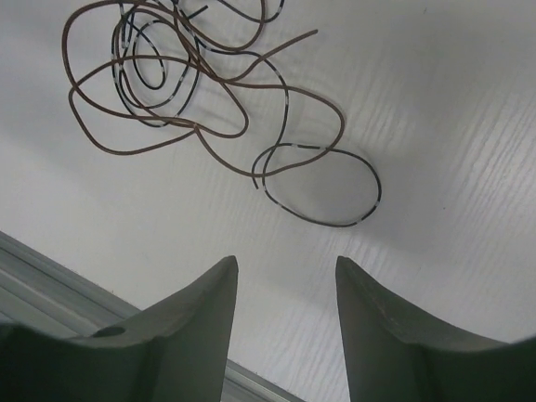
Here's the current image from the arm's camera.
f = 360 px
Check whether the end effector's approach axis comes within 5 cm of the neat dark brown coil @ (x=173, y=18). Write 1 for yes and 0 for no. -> 0
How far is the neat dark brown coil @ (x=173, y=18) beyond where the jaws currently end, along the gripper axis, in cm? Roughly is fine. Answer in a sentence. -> Ignoring sideways offset, the neat dark brown coil @ (x=173, y=18) is ahead of the fingertips along the gripper's axis by 15 cm.
